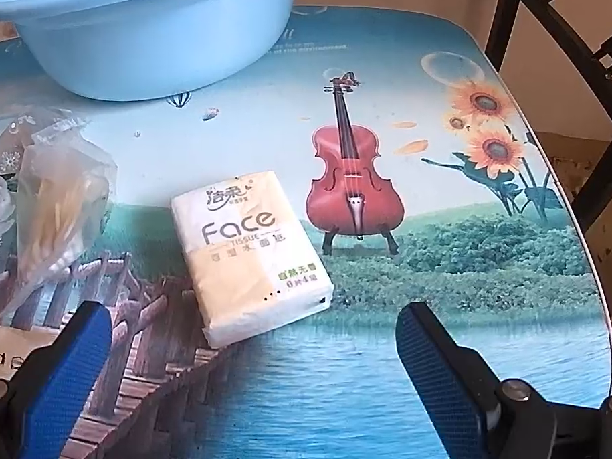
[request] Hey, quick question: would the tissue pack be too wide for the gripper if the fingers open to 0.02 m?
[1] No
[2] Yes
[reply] 2
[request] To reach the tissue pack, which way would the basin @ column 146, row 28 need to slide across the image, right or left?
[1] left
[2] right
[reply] 2
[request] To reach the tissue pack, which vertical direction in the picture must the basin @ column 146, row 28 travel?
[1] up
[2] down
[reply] 2
